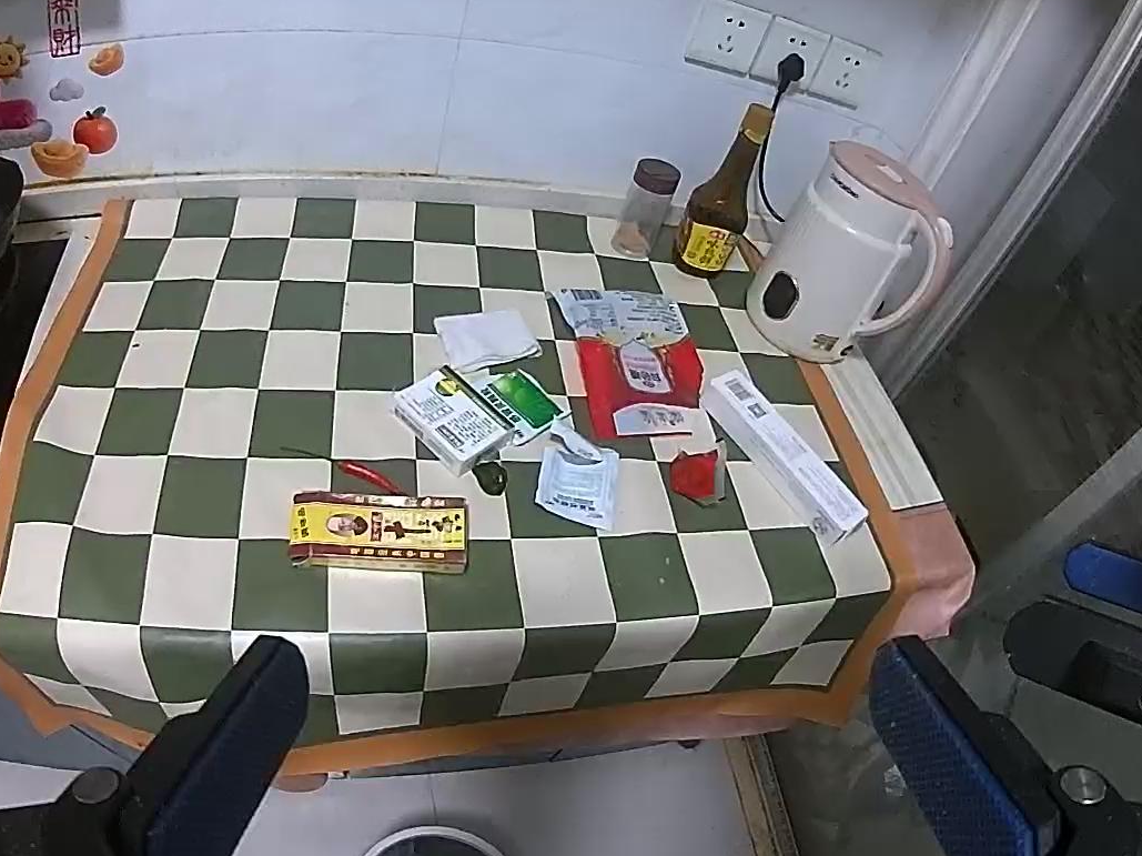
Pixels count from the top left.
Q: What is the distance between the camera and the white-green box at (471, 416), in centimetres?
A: 49.8 centimetres.
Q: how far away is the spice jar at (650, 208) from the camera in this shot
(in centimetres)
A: 67.9 centimetres.
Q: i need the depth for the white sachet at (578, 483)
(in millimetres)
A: 491 millimetres.
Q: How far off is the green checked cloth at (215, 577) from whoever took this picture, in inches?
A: 14.6 inches.
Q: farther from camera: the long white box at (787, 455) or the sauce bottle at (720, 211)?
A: The sauce bottle.
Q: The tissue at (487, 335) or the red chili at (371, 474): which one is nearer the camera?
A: The red chili.
